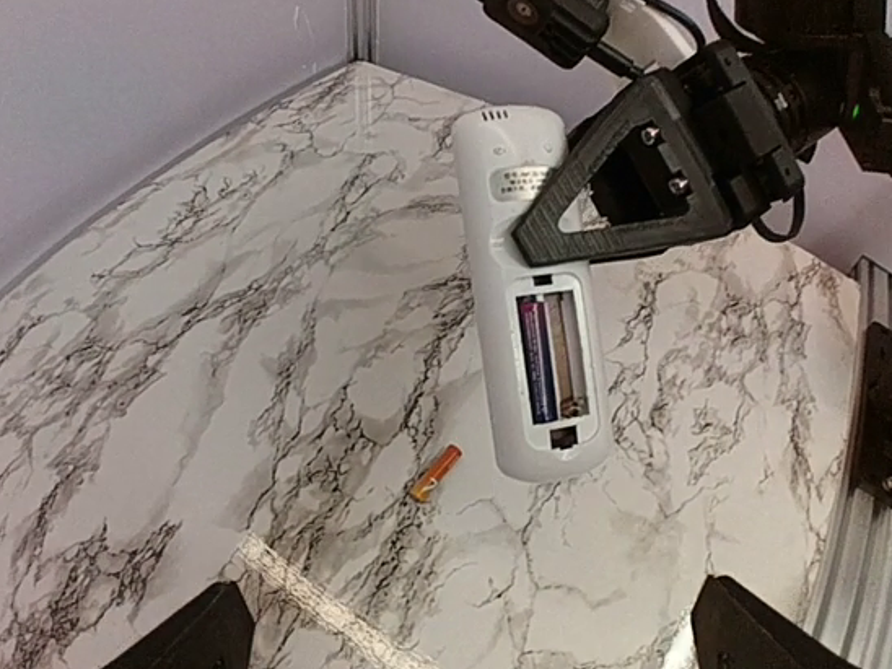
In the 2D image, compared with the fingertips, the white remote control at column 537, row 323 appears higher.
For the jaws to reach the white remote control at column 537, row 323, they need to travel 2.4 cm to the right, 1.1 cm up and 11.5 cm forward.
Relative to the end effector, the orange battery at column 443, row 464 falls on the left.
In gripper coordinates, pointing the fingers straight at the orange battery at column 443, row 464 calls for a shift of 1.6 cm to the left and 12.7 cm down.
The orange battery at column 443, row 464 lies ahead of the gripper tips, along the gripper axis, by 21.3 cm.
